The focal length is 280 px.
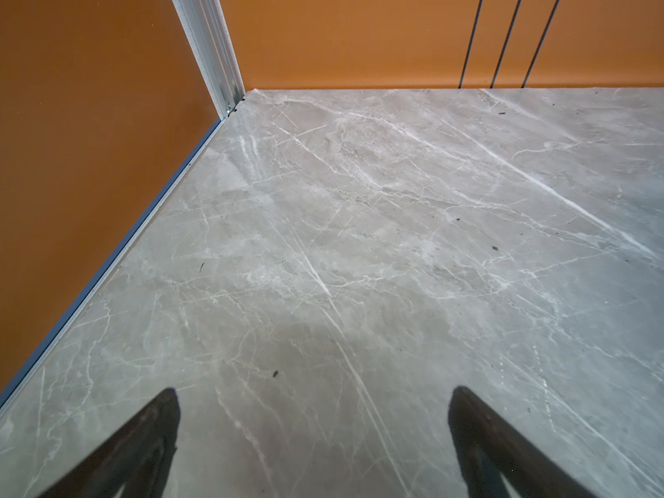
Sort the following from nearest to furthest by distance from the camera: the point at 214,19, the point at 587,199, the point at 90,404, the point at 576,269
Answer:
the point at 90,404 < the point at 576,269 < the point at 587,199 < the point at 214,19

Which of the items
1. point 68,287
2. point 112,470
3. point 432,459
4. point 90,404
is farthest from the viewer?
point 68,287

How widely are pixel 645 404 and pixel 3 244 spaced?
432mm

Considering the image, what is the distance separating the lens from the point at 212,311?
0.202 m

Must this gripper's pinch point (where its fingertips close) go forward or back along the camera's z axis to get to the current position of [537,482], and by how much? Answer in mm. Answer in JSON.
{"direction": "back", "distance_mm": 32}

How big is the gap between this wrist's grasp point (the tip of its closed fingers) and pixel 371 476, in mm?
77

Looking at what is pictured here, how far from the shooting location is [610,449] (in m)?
0.141

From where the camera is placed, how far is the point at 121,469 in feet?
0.214

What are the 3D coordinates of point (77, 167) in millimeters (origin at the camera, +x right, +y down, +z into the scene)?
(-245, -73, 255)

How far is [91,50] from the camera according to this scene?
0.252m

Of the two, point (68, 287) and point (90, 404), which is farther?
point (68, 287)

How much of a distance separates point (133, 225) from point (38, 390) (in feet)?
0.604

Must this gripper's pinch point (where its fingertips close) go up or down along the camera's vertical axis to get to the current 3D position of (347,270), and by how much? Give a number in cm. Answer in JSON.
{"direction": "up", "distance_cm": 3.4}

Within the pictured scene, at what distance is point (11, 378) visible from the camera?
22.1 cm

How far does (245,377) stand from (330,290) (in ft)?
0.252

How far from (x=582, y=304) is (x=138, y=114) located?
1.433 ft

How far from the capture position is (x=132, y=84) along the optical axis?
0.975 feet

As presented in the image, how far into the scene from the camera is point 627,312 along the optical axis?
176 mm

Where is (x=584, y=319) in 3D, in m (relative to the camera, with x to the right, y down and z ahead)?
(0.151, 0.039, 0.176)

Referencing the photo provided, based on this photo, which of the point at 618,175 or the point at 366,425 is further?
the point at 618,175

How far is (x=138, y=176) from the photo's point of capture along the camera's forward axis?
0.318m

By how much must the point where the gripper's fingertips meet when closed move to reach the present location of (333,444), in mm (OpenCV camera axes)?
(7, 47, 55)

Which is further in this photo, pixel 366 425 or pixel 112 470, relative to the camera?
pixel 366 425

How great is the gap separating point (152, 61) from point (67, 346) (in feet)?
0.991

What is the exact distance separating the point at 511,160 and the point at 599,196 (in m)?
0.067

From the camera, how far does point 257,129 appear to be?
1.117 feet

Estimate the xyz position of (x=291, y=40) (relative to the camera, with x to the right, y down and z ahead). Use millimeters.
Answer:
(-56, -269, 377)
